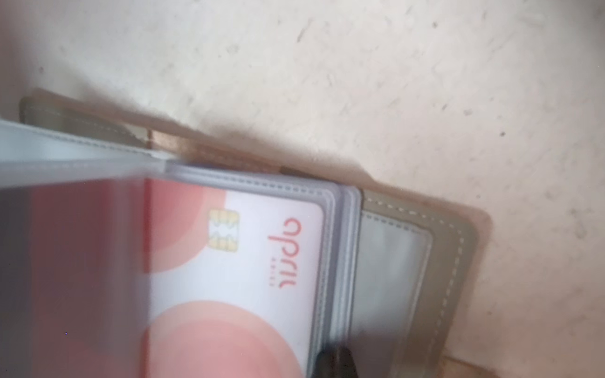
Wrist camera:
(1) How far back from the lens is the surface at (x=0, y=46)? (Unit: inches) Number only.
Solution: 4.8
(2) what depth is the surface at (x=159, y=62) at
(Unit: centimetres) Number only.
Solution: 10.2
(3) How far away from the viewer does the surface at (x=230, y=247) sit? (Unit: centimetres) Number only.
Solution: 8.9
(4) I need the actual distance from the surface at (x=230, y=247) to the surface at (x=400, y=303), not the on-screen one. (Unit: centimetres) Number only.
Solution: 4.9
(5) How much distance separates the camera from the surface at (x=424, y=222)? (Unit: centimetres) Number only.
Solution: 8.1
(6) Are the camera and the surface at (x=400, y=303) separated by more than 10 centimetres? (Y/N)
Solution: N
